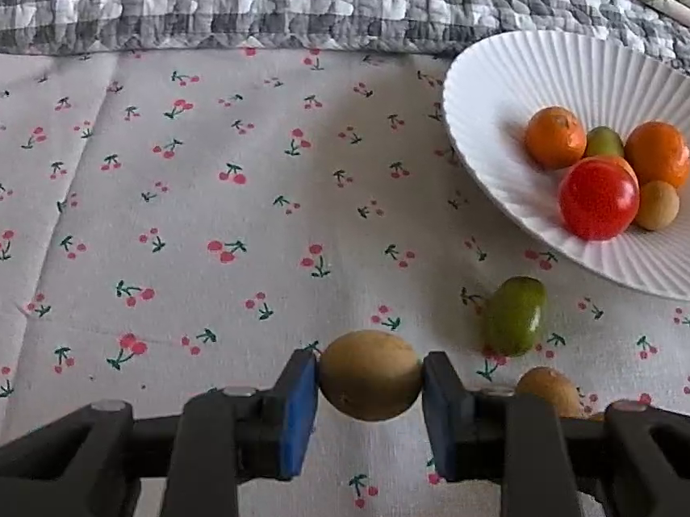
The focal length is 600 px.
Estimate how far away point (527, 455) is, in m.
0.080
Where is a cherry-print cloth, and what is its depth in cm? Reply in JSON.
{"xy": [72, 198], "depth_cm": 27.9}
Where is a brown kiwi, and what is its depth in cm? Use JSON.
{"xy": [370, 374], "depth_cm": 13.6}
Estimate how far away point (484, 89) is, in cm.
33.1
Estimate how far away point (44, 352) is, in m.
0.224
